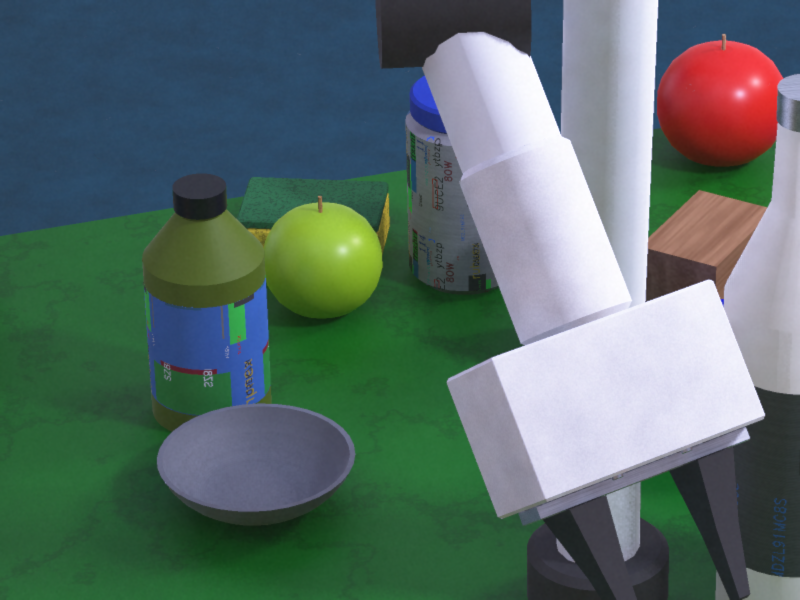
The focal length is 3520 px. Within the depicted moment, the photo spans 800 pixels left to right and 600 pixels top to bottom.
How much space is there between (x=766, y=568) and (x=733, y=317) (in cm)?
14.1

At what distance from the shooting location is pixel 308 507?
74.69 inches

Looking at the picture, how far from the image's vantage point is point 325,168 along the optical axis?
413.3cm

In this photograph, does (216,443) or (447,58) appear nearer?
(447,58)

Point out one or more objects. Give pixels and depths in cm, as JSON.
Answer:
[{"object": "bottle", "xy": [205, 307], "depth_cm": 195.3}]

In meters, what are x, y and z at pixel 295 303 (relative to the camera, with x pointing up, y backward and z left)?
(-0.002, -2.084, 0.062)

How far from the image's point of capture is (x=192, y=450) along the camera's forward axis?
1958mm

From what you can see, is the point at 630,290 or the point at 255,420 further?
the point at 255,420

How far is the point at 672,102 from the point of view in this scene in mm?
2230

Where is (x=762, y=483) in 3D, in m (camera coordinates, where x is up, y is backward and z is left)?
(-0.093, -1.773, -0.183)

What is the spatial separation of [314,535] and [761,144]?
48.2 cm

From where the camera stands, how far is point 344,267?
81.51 inches

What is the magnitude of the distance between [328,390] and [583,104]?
43.1 centimetres

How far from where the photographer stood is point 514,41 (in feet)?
4.73

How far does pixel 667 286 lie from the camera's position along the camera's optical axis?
208.0cm

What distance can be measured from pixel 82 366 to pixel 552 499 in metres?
0.71

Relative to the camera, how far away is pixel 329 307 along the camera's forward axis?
81.96 inches

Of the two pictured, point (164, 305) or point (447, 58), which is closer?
point (447, 58)
